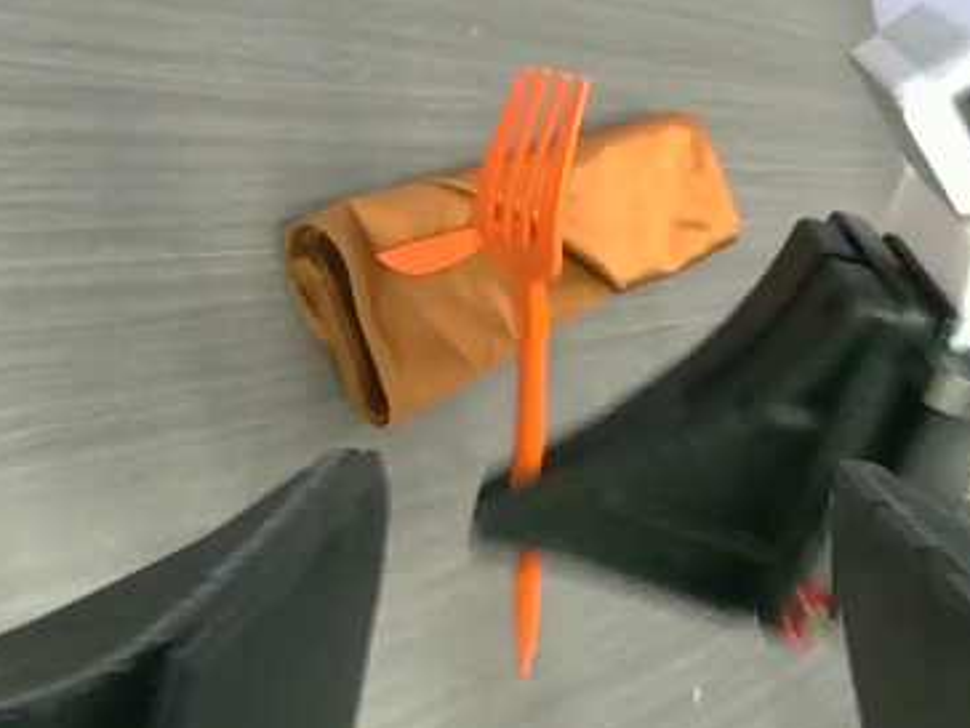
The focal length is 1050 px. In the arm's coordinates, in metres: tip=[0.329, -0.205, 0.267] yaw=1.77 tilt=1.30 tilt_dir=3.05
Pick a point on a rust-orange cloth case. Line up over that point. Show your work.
Rust-orange cloth case: pixel (654, 206)
Spot straight below the gripper: (13, 571)
Offset right in the image ≈ 0.265 m
Offset up in the image ≈ 0.200 m
Image right, in the arm's axes = (cos(yaw), sin(yaw)) = (cos(1.77), sin(1.77)) = (-0.198, 0.980)
Image up, in the arm's axes = (-sin(yaw), cos(yaw)) = (-0.980, -0.198)
Move = offset right · image right + offset up · image up = 0.265 · (-0.198, 0.980) + 0.200 · (-0.980, -0.198) = (-0.248, 0.220) m
New position = tip + move = (0.329, -0.205) + (-0.248, 0.220) = (0.081, 0.015) m
Length of the move = √((-0.248)² + 0.220²) = 0.332 m
Lined up to begin with (within 0.02 m)? 0.332 ≥ 0.02, so no
